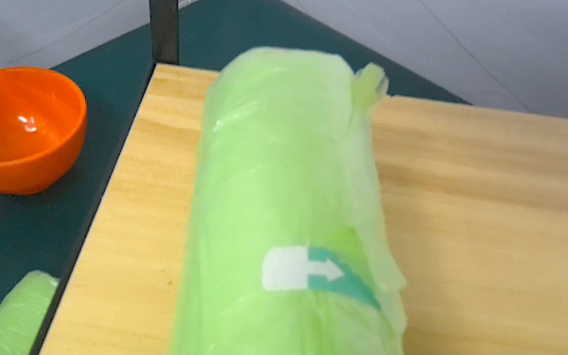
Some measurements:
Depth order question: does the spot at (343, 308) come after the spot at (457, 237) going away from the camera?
No.
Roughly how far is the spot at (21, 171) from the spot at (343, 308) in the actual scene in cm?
About 33.1 cm.
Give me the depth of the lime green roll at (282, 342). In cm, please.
About 8.4 cm.
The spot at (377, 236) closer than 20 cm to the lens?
Yes.
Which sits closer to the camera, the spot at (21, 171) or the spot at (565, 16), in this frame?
The spot at (21, 171).
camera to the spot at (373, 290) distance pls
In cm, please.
About 9.9 cm.
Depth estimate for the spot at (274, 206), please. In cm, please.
About 10.8 cm.
